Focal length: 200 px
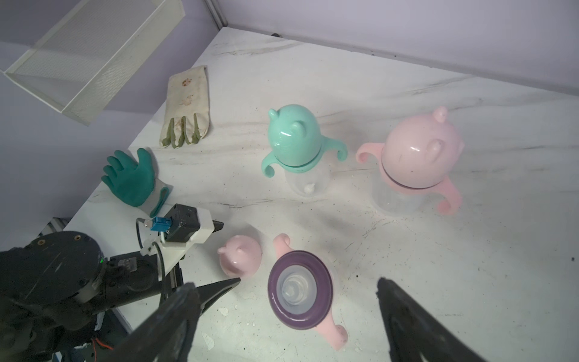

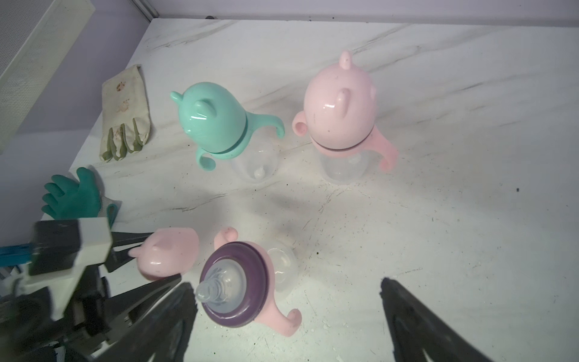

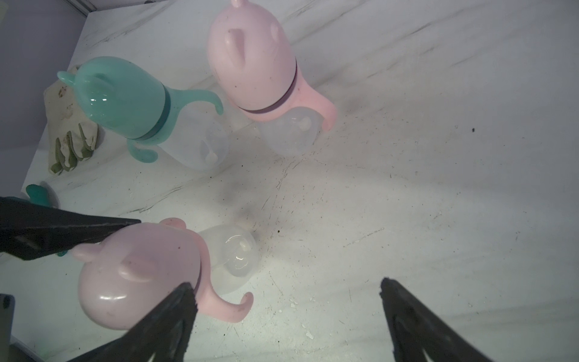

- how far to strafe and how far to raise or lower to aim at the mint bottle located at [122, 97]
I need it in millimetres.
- 148mm left / 66mm up
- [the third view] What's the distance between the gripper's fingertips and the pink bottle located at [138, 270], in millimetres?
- about 99mm
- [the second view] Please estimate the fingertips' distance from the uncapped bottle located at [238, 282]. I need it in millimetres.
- about 95mm
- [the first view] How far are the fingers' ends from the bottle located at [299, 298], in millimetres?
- about 109mm
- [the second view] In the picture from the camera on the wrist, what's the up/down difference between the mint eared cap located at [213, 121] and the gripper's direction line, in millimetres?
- 43mm up
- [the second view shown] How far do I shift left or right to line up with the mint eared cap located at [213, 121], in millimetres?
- 75mm left
